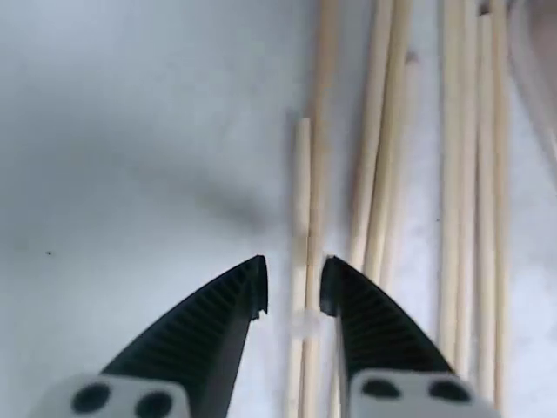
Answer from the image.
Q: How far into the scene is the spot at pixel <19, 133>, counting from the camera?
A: 12.1 cm
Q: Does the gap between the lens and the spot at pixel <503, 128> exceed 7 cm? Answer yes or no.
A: yes
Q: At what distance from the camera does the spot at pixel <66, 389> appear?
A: 7.2 cm
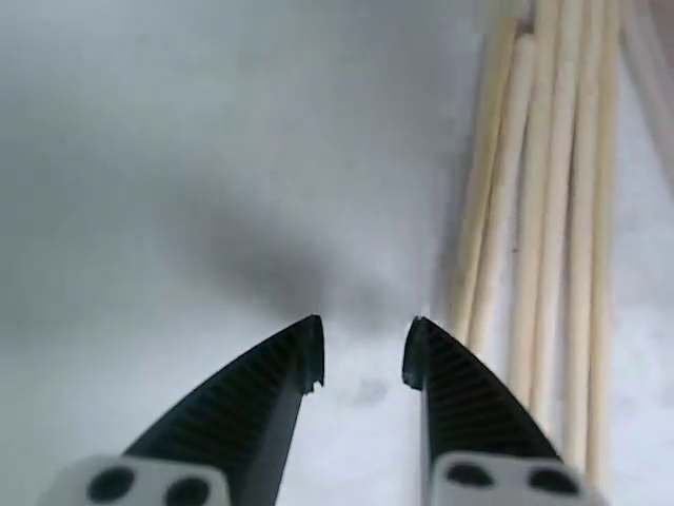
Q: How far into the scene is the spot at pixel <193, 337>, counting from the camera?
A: 12.5 cm
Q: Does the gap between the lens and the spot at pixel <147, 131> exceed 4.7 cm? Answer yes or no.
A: yes
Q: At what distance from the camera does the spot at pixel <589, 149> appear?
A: 11.9 cm
